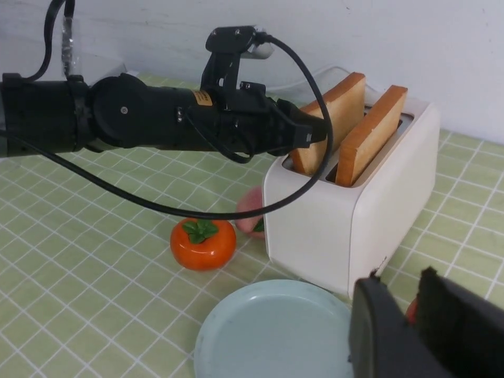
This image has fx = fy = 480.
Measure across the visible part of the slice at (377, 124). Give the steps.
Actual size ≈ 12.3 cm
Opposite edges: (336, 178), (406, 88)
Apparent size = √((406 - 336)² + (178 - 88)²) = 114 px
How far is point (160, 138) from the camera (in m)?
0.42
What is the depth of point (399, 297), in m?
0.56
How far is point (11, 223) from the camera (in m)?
0.85
